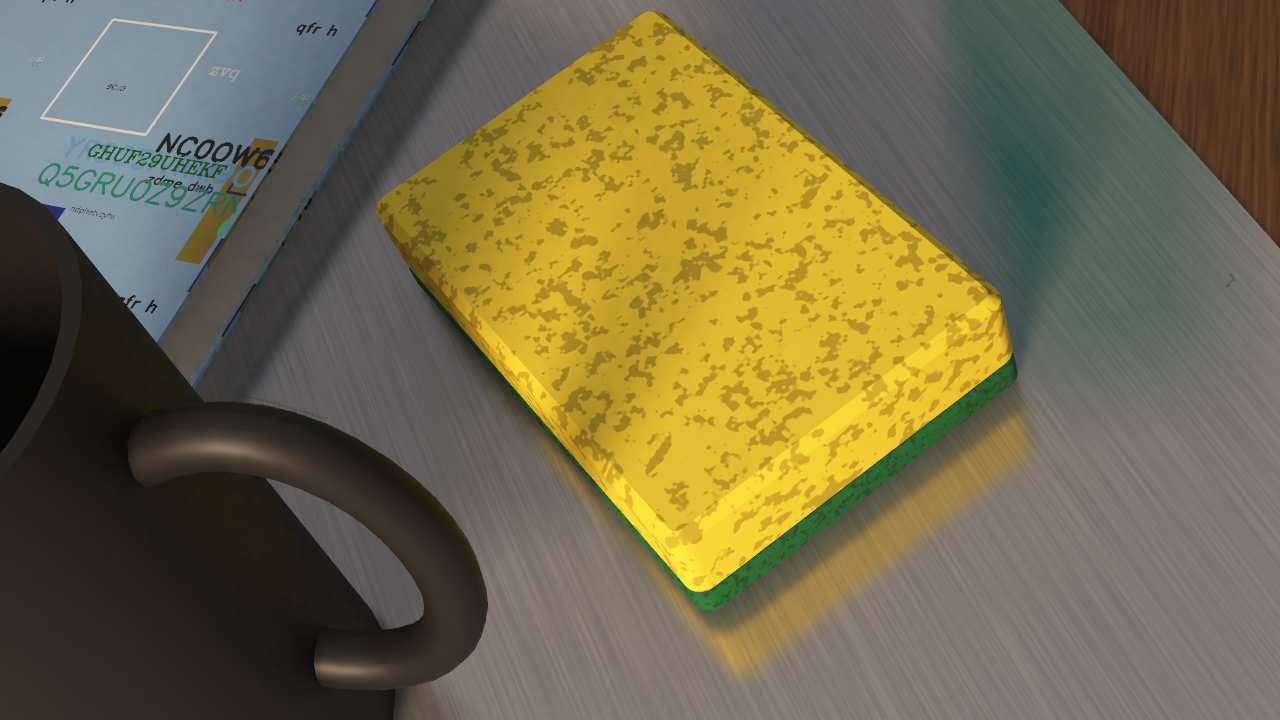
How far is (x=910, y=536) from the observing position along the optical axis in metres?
0.335

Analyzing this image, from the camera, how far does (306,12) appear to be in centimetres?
44.2

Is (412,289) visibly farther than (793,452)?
Yes

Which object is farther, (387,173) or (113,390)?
(387,173)

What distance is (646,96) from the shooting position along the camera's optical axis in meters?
0.382

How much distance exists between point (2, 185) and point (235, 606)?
7.2 cm

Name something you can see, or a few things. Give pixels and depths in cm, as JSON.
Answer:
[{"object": "sponge", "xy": [699, 303], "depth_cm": 34.7}]

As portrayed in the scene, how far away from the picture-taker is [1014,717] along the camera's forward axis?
31.0 centimetres

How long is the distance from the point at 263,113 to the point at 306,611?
149 mm

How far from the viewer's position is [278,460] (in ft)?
0.862

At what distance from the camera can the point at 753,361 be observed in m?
0.336

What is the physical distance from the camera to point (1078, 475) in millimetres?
333

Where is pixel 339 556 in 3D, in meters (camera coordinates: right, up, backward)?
(-0.058, -0.038, -0.368)

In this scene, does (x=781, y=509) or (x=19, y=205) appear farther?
(x=781, y=509)

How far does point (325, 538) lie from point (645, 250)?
84 millimetres

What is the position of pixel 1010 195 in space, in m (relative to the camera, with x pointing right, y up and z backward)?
(0.072, 0.032, -0.374)

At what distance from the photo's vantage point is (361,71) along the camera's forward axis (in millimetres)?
439

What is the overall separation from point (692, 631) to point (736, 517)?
0.026 m
